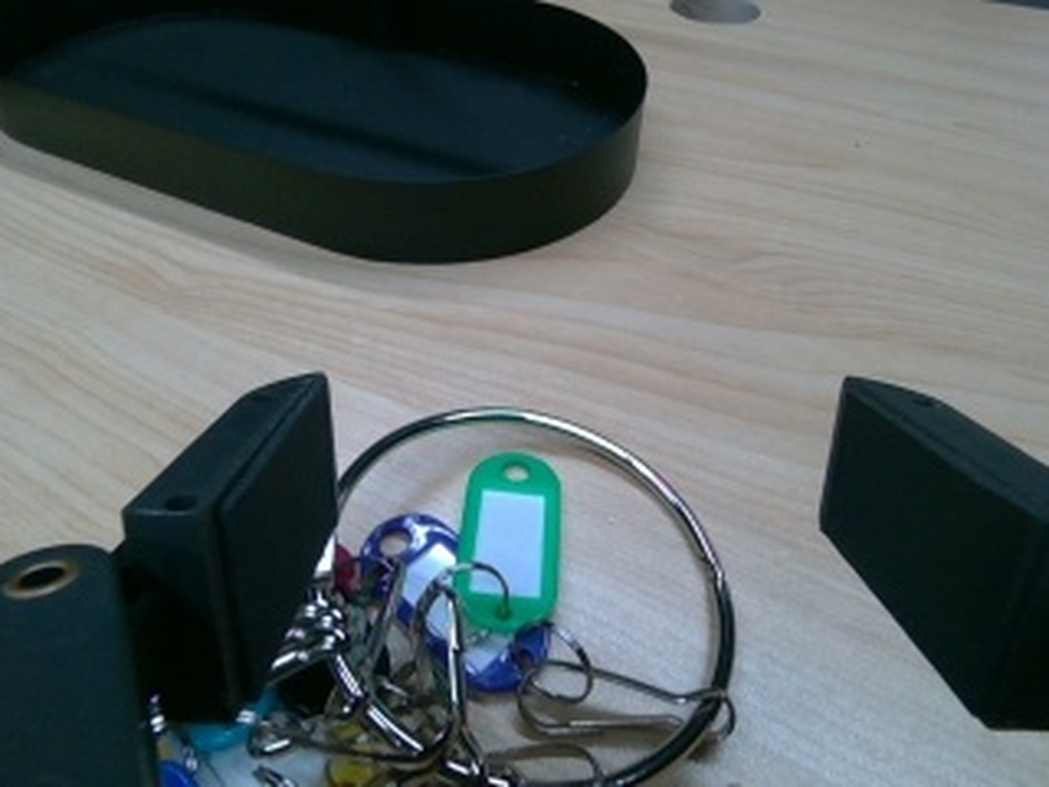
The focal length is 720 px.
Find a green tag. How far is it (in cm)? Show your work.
Position in the image: (509, 532)
Opposite edges: (460, 542), (558, 542)
Span in the image = 558 - 460 = 98 px
Physical span: about 2.1 cm
Depth = focal length * physical span / span in the image = 720 * 2.1 / 98 = 15.4 cm
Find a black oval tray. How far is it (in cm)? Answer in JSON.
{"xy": [408, 129], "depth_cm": 28.9}
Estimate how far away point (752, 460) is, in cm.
17.6
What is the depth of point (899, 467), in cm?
8.2
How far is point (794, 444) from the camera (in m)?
0.18
